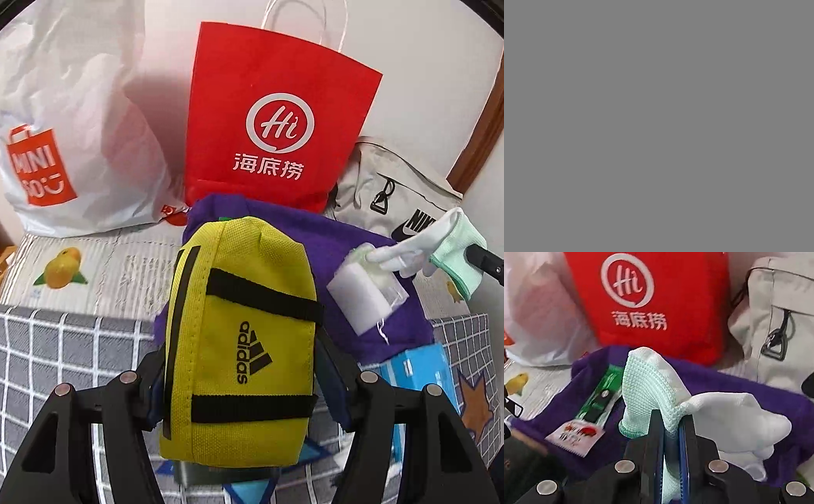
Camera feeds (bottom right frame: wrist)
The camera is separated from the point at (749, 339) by 13.0 in.
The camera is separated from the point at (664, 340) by 14.9 in.
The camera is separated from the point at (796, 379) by 11.0 in.
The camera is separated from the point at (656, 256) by 11.1 in.
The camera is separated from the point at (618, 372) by 16.2 in.
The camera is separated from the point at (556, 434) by 12.6 in.
